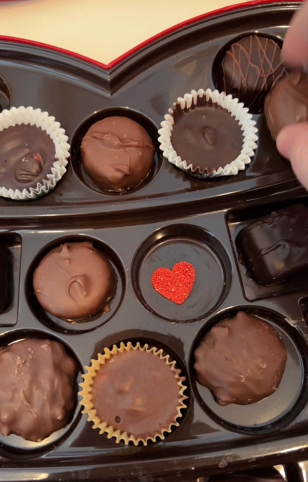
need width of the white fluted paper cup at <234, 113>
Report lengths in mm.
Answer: 35 millimetres
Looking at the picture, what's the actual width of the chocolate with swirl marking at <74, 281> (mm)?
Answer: 30 millimetres
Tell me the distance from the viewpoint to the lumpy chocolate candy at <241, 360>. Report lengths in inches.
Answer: 5.6 inches
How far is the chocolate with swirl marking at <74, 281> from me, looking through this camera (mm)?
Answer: 150 millimetres
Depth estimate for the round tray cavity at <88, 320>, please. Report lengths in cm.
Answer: 15.8 centimetres
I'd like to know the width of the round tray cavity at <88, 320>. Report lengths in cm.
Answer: 3.7 centimetres
